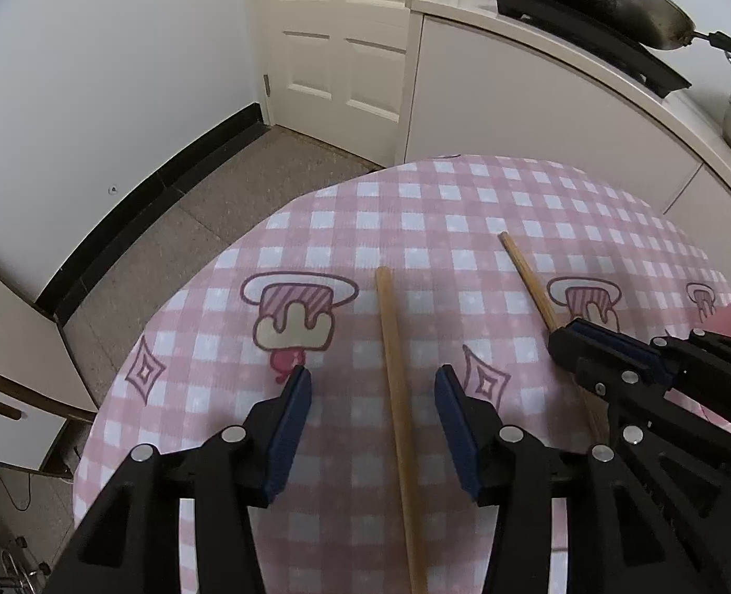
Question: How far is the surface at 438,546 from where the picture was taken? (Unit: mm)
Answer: 94 mm

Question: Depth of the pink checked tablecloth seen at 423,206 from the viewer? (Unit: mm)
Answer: 172 mm

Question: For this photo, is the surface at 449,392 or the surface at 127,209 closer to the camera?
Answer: The surface at 449,392

